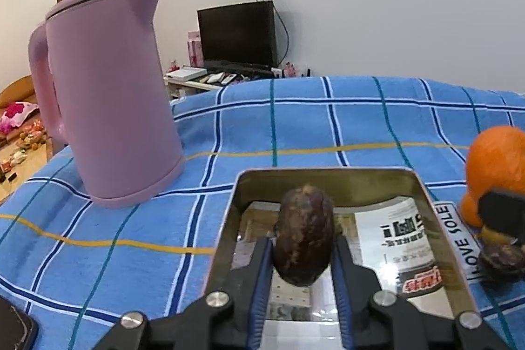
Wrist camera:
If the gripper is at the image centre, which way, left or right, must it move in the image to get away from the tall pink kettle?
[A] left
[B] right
B
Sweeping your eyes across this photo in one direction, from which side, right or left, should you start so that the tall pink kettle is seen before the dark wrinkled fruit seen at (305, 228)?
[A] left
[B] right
A
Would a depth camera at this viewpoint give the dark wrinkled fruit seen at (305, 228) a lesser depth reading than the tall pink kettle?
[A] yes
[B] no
A
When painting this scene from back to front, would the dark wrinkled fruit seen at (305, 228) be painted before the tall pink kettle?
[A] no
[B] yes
A
